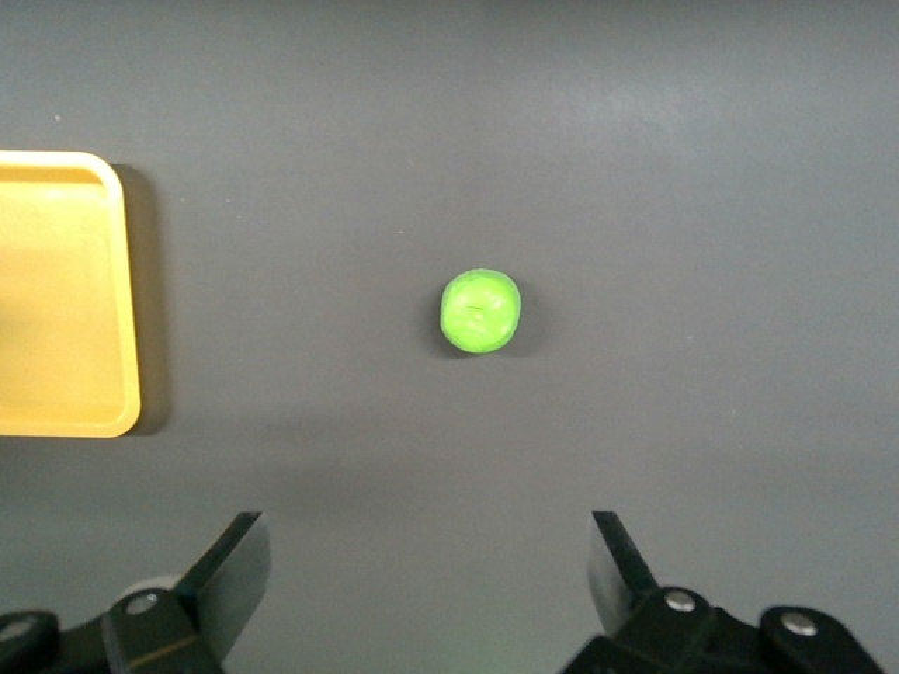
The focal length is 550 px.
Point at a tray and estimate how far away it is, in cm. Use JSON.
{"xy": [70, 385], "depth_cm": 53.2}
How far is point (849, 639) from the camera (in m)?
0.093
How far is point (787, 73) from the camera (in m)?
0.474
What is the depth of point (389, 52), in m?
0.478
